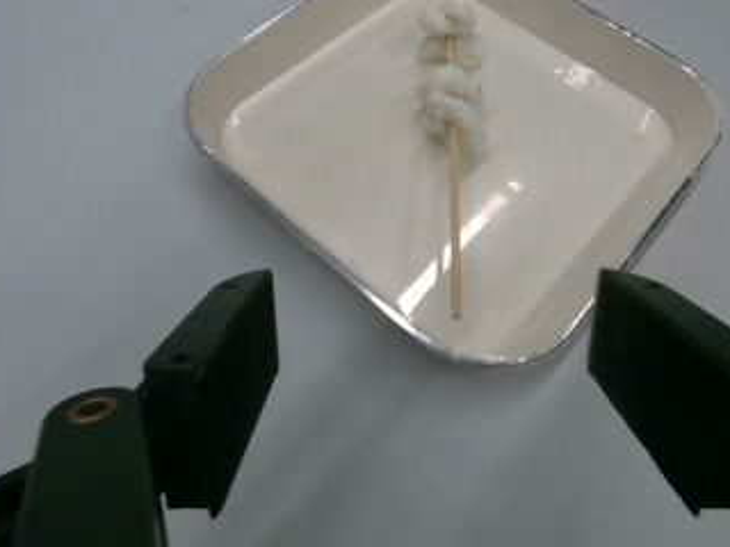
Which one is less deep in the scene, point (x=62, y=345) or point (x=516, y=35)?
Point (x=62, y=345).
depth from camera for point (x=222, y=438)
7.5 cm.
What's the depth of point (x=149, y=30) in this frame?
20.9 cm.
